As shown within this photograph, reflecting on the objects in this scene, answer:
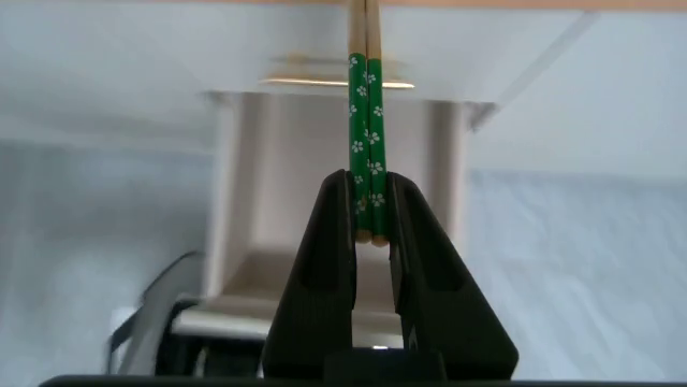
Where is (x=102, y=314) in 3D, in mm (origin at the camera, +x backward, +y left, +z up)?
(-1064, 727, -363)

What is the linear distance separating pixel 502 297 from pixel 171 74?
38.82 inches

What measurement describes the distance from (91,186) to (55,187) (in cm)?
12.0

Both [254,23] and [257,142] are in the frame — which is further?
[257,142]

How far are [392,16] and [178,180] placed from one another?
3.012ft

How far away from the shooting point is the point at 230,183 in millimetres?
522

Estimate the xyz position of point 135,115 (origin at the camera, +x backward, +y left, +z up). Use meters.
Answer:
(-0.612, 0.360, 0.137)

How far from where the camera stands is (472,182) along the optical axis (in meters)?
1.00

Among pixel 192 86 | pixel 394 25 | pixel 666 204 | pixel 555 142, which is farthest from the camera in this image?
pixel 666 204

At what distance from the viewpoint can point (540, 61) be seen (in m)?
0.36

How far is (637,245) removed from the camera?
3.240 ft

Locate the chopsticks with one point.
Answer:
[363, 108]

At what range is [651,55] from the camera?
33.8 cm

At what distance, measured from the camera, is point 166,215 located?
3.405 ft

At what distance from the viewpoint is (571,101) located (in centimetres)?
45.7

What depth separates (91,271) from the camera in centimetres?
106.2

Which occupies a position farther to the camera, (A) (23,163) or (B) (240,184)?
(A) (23,163)

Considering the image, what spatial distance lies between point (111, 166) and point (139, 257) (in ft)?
0.95
